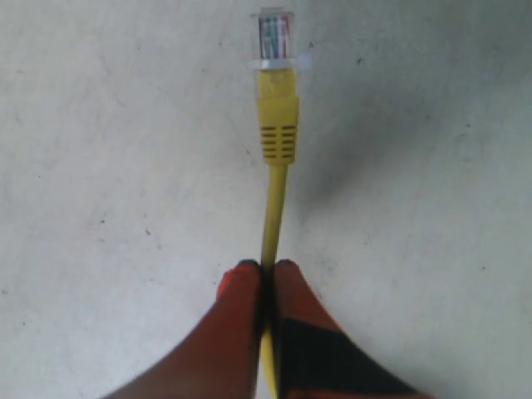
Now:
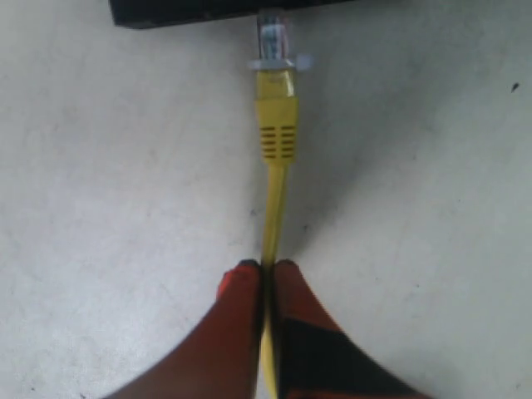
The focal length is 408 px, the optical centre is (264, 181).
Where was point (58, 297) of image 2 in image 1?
[137, 123]
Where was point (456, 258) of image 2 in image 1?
[504, 97]
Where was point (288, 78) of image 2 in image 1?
moved
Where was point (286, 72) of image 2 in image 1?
moved
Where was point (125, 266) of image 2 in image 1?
[197, 94]
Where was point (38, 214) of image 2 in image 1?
[129, 40]
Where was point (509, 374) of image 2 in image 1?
out of view
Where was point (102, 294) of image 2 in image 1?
[175, 122]
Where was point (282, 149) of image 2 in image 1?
moved
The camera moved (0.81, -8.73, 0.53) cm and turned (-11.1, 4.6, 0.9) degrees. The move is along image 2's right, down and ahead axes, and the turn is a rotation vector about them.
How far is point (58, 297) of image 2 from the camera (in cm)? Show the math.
Same point in image 1: (137, 123)
Lens distortion: small
With the camera's turn undone = (137, 123) rotated by (11.1, -4.6, -0.9) degrees = (91, 38)
Parallax in y = 38 - 297 = -259 px
Pixels from centre = 38 - 181 = -143 px
Depth = (focal length * move down - pixels from centre * move ahead) / parallax = (408 * (-8.73) - (-143) * 0.53) / (-259) = (-3561.84 - (-75.79)) / (-259) = -3486.05 / (-259) = 13.5 cm
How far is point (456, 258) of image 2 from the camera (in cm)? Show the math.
Same point in image 1: (504, 97)
Lens distortion: small
With the camera's turn undone = (504, 97) rotated by (11.1, -4.6, -0.9) degrees = (473, 12)
Parallax in y = 12 - 258 = -246 px
Pixels from centre = 12 - 181 = -169 px
Depth = (focal length * move down - pixels from centre * move ahead) / parallax = (408 * (-8.73) - (-169) * 0.53) / (-246) = (-3561.84 - (-89.57)) / (-246) = -3472.27 / (-246) = 14.1 cm
